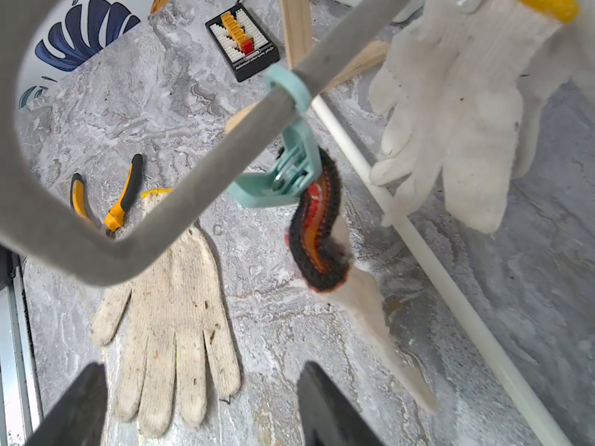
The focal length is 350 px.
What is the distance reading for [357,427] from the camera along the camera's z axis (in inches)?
3.12

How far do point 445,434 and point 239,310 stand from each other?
0.174 m

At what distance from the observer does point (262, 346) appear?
13.15 inches

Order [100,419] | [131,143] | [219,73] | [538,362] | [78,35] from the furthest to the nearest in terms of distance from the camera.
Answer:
1. [78,35]
2. [219,73]
3. [131,143]
4. [538,362]
5. [100,419]

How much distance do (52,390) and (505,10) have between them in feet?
1.515

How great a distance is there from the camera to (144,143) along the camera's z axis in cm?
46.2

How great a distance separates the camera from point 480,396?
311mm

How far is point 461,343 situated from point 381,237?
0.096 meters

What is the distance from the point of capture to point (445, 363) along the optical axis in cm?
32.0

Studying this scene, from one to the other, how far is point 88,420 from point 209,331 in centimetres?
27.1

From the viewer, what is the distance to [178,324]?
0.345 meters

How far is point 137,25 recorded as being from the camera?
1.951 feet

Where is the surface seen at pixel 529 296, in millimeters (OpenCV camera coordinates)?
(171, 50, 336)

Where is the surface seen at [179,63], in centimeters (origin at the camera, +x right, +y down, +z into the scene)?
(-19.1, -24.3, 52.5)

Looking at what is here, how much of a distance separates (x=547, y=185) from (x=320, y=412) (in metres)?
0.360

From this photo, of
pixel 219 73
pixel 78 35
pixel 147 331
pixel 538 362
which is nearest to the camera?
pixel 538 362

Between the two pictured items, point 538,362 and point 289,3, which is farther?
point 289,3

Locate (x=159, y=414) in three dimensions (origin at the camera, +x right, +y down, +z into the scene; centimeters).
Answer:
(-12.5, 16.2, 31.2)

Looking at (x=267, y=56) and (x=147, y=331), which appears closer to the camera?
(x=147, y=331)

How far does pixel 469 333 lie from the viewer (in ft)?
1.076

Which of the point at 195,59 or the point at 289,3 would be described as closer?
the point at 289,3

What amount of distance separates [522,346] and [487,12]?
0.229 metres

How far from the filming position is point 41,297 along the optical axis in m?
0.380
